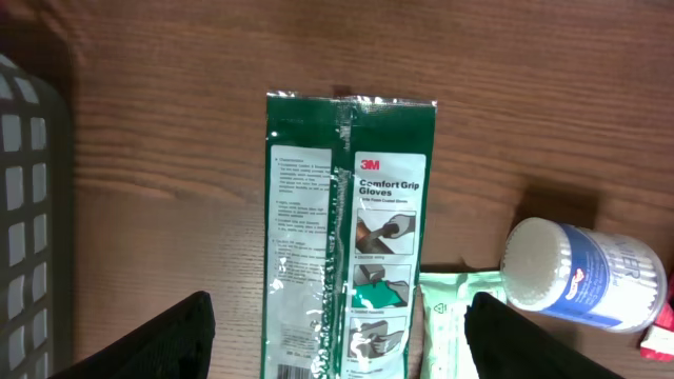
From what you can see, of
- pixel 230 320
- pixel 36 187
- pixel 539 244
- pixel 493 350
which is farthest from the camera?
pixel 230 320

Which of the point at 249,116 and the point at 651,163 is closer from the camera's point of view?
the point at 249,116

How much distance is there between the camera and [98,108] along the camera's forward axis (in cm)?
27.6

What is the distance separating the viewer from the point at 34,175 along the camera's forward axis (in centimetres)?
22.5

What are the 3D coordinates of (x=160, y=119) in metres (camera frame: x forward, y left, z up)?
(0.280, 0.148, 0.058)

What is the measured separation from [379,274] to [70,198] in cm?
26.7

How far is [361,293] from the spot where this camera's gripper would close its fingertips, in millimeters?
208

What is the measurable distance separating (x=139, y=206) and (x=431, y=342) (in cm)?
28.1

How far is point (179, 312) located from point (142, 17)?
0.278 metres

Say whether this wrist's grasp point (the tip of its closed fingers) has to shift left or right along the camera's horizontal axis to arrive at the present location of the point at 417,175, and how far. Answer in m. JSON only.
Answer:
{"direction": "right", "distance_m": 0.066}

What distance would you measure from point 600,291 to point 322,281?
209 millimetres

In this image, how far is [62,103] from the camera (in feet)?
0.875

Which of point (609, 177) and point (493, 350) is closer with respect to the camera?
point (493, 350)

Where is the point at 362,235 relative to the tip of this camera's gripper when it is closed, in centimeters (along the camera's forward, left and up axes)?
(19.5, -2.0, -0.5)

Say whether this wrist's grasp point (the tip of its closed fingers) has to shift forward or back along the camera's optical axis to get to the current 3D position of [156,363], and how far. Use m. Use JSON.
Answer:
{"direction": "back", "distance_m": 0.027}

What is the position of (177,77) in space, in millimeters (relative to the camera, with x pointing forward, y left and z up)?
(276, 132, 91)

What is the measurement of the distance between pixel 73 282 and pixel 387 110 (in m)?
0.311

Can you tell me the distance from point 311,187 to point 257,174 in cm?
4.9

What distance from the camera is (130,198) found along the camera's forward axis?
11.37 inches

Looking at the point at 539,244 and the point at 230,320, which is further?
the point at 230,320

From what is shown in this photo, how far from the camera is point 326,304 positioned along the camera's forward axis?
0.296 metres

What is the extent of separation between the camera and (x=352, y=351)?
0.990 feet

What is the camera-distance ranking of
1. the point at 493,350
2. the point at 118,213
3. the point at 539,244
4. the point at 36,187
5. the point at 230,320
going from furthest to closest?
1. the point at 230,320
2. the point at 118,213
3. the point at 539,244
4. the point at 36,187
5. the point at 493,350

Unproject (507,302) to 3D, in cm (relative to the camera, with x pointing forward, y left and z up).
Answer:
(31.2, -15.3, -10.4)

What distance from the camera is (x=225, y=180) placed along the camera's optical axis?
0.956ft

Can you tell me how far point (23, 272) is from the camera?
22.4 centimetres

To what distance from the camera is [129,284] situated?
0.300 metres
